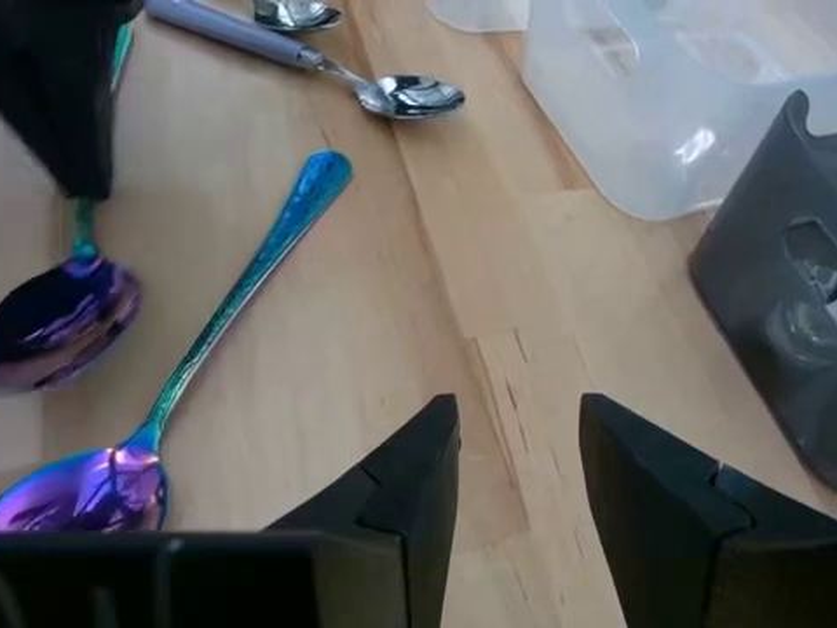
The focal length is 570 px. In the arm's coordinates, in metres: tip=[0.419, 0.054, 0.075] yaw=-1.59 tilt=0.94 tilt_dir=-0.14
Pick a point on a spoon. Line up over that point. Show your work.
Spoon: pixel (96, 491)
Spot straight below the gripper: (462, 519)
Gap right in the image ≈ -0.103 m
Gap up in the image ≈ -0.001 m
Image right, in the arm's axes = (cos(yaw), sin(yaw)) = (cos(-1.59), sin(-1.59)) = (-0.019, -1.000)
Image up, in the arm's axes = (-sin(yaw), cos(yaw)) = (1.000, -0.019)
Move = gap right * image right + gap up * image up = -0.103 * (-0.019, -1.000) + (-0.001) * (1.000, -0.019) = (0.001, 0.103) m
New position = tip + move = (0.419, 0.054) + (0.001, 0.103) = (0.420, 0.157) m
Length of the move = sqrt(0.001^2 + 0.103^2) = 0.103 m
Lined up before moving (within 0.02 m)? 0.103 >= 0.02, so no
